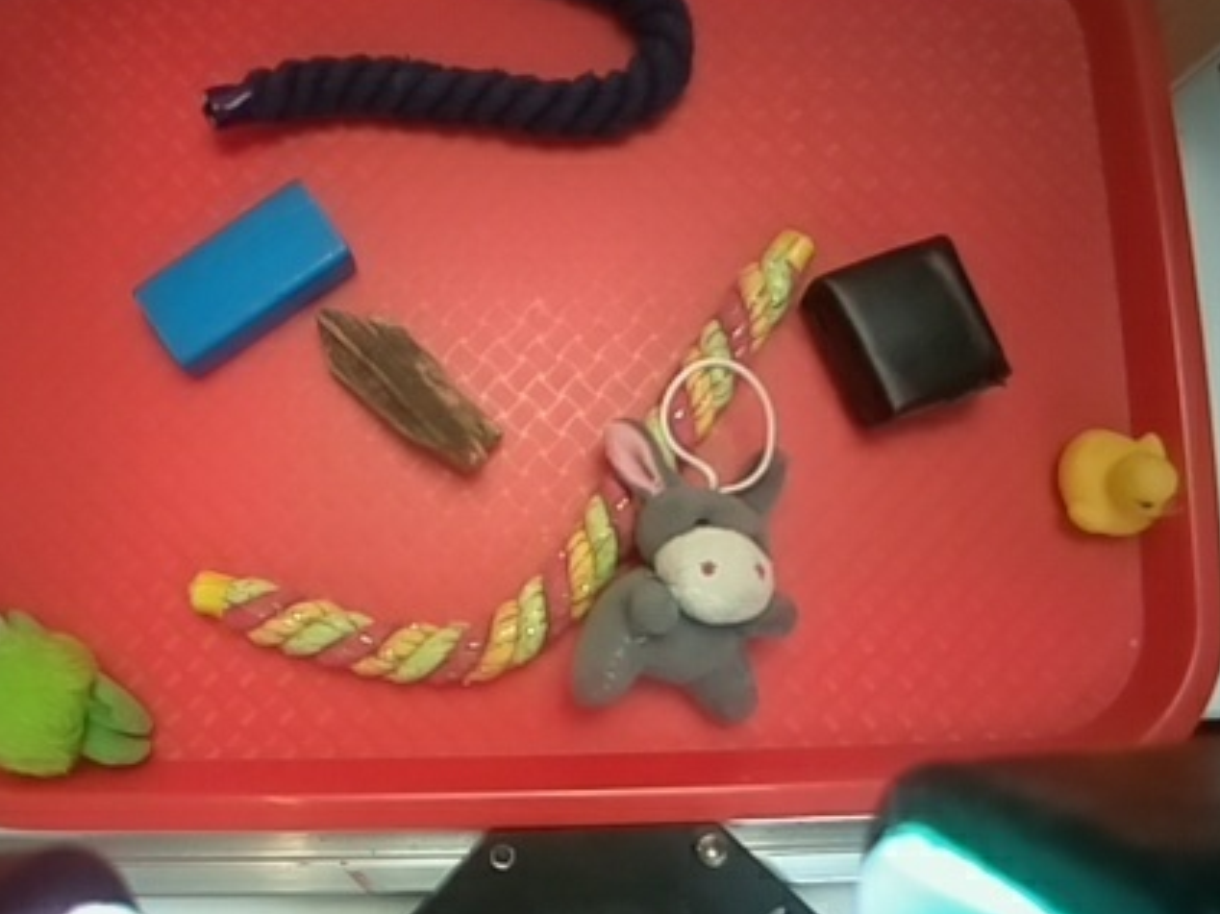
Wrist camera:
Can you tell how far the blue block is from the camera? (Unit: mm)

approx. 279 mm

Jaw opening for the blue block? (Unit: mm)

approx. 31 mm

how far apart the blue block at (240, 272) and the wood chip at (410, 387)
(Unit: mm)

approx. 62 mm

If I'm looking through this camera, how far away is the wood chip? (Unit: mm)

approx. 277 mm

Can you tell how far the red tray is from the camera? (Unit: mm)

approx. 273 mm

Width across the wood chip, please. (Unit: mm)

approx. 25 mm

